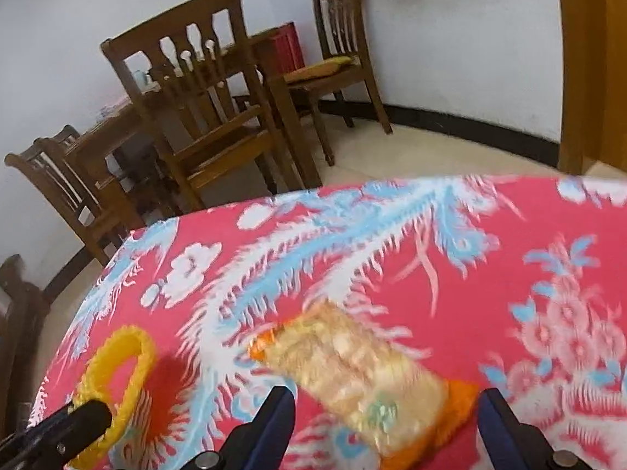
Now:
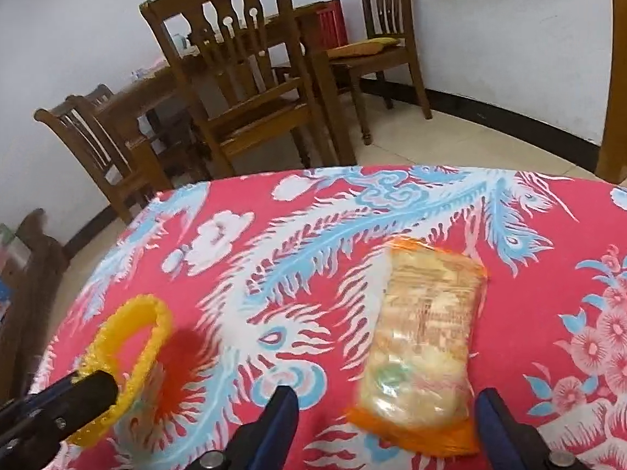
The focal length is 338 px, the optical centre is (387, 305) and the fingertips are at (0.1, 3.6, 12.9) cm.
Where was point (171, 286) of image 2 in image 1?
[150, 318]
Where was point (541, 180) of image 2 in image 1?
[487, 182]
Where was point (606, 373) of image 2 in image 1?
[559, 355]
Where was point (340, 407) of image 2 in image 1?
[312, 412]
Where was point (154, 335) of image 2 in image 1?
[140, 364]
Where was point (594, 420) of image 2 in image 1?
[551, 400]
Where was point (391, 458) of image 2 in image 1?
[360, 453]
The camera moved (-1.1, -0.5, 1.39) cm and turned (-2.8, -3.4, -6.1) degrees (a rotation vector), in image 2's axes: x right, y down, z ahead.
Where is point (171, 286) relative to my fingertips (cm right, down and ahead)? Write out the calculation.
Match in image 1: (150, 318)
Lens distortion: too large to triangulate
Depth ≈ 21.8 cm
Right of the camera ≈ -16.4 cm
Down from the camera ≈ -1.5 cm
From the fingertips = (right, down, depth) − fingertips = (-16.4, -1.5, 21.8) − (0.1, 3.6, 12.9) = (-16.5, -5.1, 8.9) cm
Would closing now pinch that exact spot? no
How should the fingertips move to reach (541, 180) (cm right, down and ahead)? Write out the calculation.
Match in image 1: (487, 182)
Lens distortion: too large to triangulate
Depth ≈ 21.9 cm
Right of the camera ≈ 11.4 cm
Down from the camera ≈ -9.3 cm
From the fingertips = (right, down, depth) − fingertips = (11.4, -9.3, 21.9) − (0.1, 3.6, 12.9) = (11.3, -12.9, 9.0) cm
Would closing now pinch that exact spot? no
